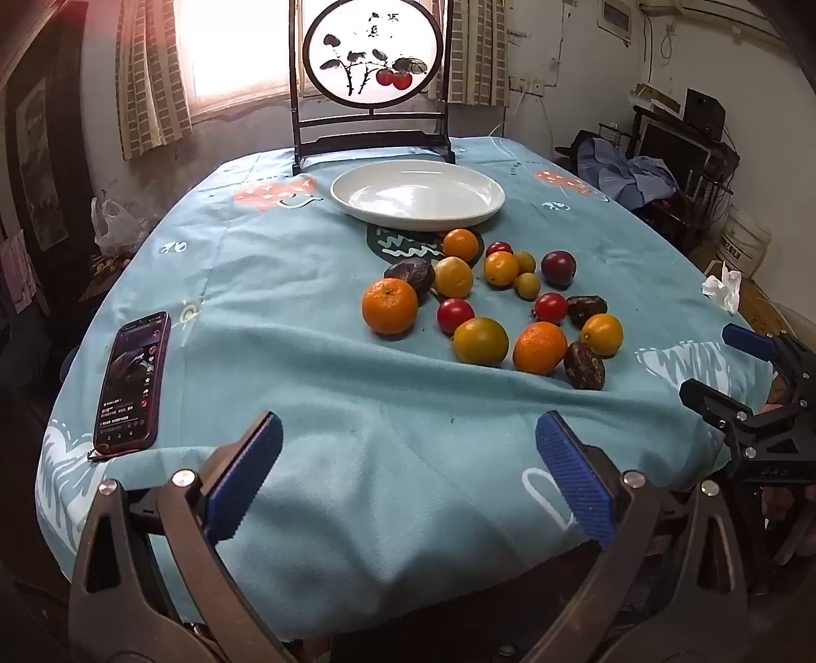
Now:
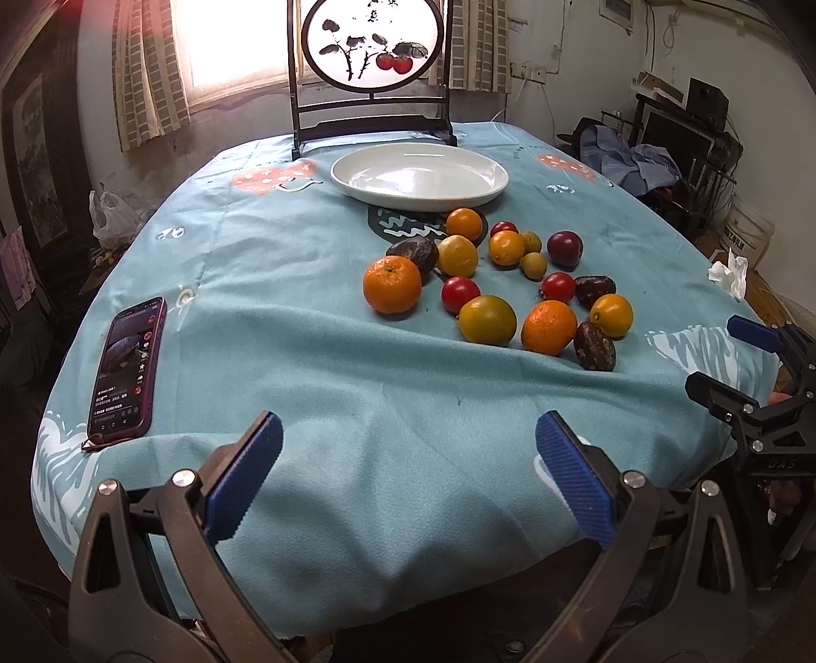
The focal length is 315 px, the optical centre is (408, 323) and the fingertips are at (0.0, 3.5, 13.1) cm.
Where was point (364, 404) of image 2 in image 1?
[362, 421]
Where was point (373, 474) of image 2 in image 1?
[370, 487]
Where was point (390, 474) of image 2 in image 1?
[386, 487]
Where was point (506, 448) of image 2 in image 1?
[496, 463]
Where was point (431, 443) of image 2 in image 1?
[425, 458]
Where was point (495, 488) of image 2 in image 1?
[484, 501]
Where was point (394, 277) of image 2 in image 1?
[392, 299]
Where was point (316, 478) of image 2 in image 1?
[317, 490]
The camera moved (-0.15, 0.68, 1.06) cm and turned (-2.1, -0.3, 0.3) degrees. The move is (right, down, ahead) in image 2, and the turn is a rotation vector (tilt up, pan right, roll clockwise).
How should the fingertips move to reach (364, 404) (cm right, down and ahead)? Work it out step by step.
In image 1: (362, 421)
Lens distortion: small
Corrected for the turn = (362, 421) rotated by (2.1, 0.3, -0.3) degrees = (365, 409)
Parallax in y = 409 − 404 = 5 px, too small to triangulate
Depth ≈ 18.2 cm
Right of the camera = (x − centre x) × depth / focal length = (364 − 408) × 18.2 / 315 = -2.5 cm
Down from the camera = (y − centre y) × depth / focal length = (404 − 323) × 18.2 / 315 = 4.7 cm
From the fingertips = (right, down, depth) − fingertips = (-2.5, 4.7, 18.2) − (0.0, 3.5, 13.1) = (-2.5, 1.2, 5.1) cm
Between the fingers? no
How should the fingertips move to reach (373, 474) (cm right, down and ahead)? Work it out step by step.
In image 1: (370, 487)
Lens distortion: too large to triangulate
Depth ≈ 14.4 cm
Right of the camera ≈ -1.7 cm
Down from the camera ≈ 7.6 cm
From the fingertips = (right, down, depth) − fingertips = (-1.7, 7.6, 14.4) − (0.0, 3.5, 13.1) = (-1.7, 4.1, 1.3) cm
Between the fingers? no
